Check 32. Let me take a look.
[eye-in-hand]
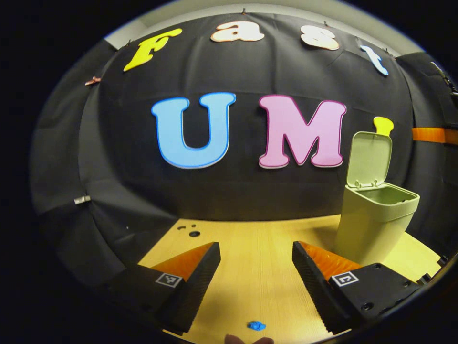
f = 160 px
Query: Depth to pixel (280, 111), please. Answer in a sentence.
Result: I'd say 18.9 inches.
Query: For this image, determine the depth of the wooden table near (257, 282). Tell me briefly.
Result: Roughly 12.4 inches.
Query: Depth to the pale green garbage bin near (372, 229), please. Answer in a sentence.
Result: It's roughly 8.4 inches from the lens.
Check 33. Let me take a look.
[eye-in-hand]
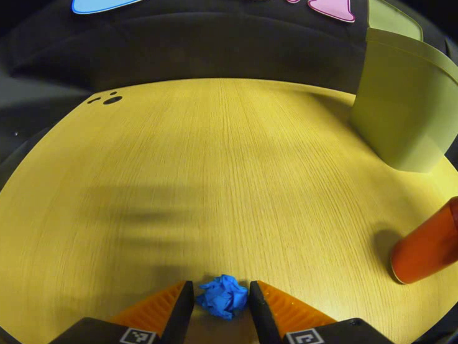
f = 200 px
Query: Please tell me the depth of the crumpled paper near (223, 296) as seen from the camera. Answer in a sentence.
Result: It's roughly 4.1 inches from the lens.
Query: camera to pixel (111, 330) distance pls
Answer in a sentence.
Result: It's roughly 1.9 inches from the lens.
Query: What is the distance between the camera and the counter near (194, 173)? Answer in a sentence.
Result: I'd say 8.5 inches.
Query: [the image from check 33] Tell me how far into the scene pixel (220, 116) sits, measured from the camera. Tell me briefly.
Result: Approximately 12.8 inches.
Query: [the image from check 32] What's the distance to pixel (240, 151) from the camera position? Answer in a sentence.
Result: That's 21.6 inches.
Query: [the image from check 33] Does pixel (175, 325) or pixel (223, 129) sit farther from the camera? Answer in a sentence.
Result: The more distant is pixel (223, 129).
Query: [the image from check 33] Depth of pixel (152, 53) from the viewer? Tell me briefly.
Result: 15.9 inches, roughly.
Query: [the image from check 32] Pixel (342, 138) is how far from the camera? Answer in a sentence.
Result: That's 18.6 inches.
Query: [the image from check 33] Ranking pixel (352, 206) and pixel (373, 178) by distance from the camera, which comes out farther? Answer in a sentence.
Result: Pixel (373, 178) sits farther back.
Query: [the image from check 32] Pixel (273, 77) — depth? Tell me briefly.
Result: About 17.4 inches.
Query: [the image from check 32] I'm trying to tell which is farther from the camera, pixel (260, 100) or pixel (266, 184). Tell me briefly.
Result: Farther: pixel (266, 184)
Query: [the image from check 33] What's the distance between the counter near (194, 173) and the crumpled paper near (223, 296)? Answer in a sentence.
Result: They're about 5.7 inches apart.
